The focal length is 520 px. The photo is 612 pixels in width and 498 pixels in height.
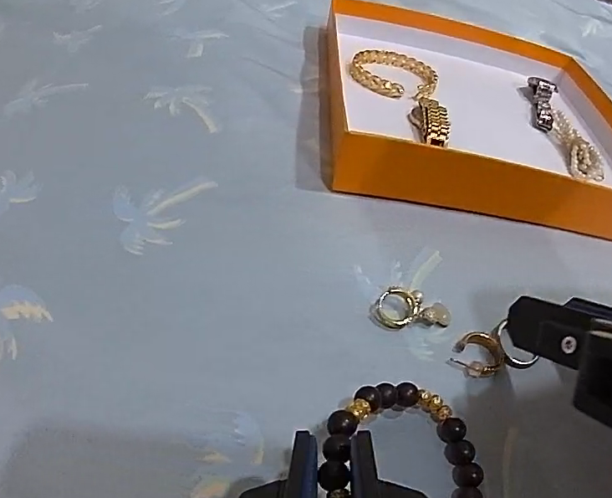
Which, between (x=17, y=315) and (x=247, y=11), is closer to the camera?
(x=17, y=315)

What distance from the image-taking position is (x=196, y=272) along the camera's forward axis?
0.616 ft

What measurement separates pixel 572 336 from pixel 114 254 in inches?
6.37

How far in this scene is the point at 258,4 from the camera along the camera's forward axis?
38.7 centimetres

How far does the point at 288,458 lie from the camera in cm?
14.2

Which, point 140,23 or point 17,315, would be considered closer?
point 17,315

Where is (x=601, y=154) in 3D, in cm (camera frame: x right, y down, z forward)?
(20.7, -7.3, 31.9)

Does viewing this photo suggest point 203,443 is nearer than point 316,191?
Yes

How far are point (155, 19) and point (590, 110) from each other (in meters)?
0.34

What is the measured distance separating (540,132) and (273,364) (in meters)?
0.26

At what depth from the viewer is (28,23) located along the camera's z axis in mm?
338

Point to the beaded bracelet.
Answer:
(449, 438)

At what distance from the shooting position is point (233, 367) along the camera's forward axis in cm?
16.1

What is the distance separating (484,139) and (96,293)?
9.27 inches

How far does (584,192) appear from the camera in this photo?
226 mm

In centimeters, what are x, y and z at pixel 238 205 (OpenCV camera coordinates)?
(-2.9, -1.9, 21.7)

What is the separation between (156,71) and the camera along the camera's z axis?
296 mm

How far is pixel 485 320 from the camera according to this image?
0.633ft
